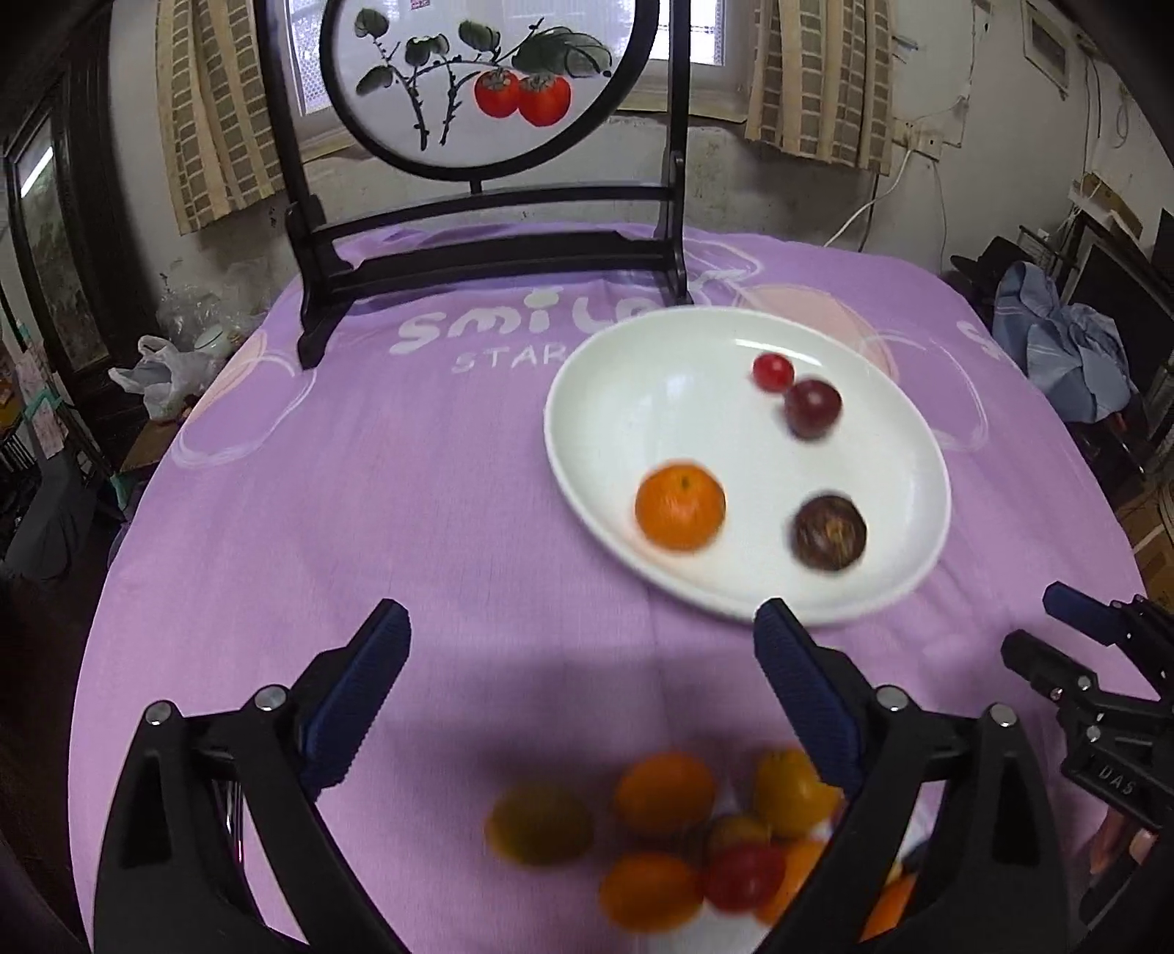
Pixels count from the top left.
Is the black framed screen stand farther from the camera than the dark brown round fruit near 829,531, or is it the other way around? The black framed screen stand is the more distant one.
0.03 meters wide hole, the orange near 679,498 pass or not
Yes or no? No
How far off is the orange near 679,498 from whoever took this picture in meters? Roughly 0.203 meters from the viewpoint.
